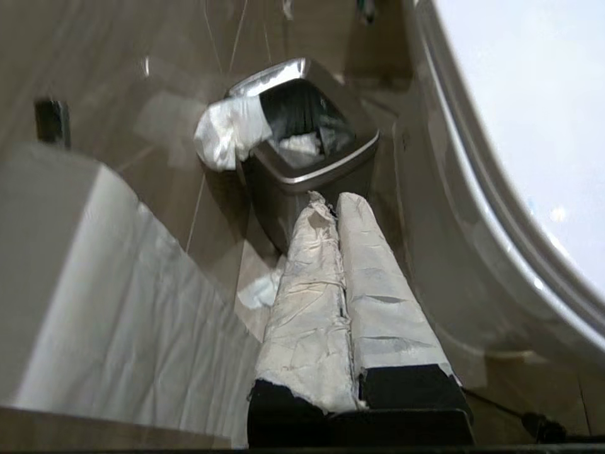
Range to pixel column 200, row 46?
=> Pixel column 200, row 46 sits about 54.6 cm away.
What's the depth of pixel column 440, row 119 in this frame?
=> 45.3 cm.
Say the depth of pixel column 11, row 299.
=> It's about 14.8 cm away.
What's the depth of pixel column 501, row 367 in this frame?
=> Estimated at 69.9 cm.
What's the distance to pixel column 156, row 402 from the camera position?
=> Approximately 22.7 cm.
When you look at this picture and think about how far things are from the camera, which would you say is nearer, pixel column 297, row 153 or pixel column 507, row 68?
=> Pixel column 507, row 68, it seems.
